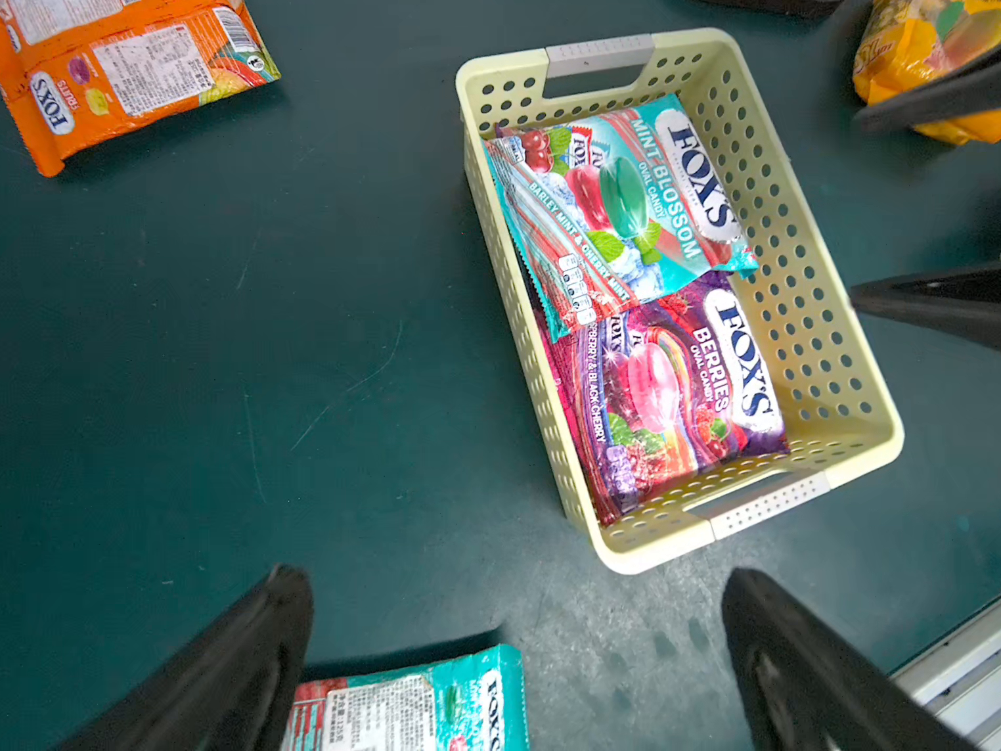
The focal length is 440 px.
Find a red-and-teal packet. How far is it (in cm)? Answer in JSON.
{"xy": [623, 221], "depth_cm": 28.7}
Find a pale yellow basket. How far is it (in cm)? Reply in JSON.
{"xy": [846, 434], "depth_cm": 29.3}
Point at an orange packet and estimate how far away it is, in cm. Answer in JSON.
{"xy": [115, 46], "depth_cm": 29.5}
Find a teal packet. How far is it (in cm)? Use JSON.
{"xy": [452, 705], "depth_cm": 25.1}
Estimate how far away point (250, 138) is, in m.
0.322
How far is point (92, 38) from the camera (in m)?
0.294
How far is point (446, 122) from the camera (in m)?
0.353
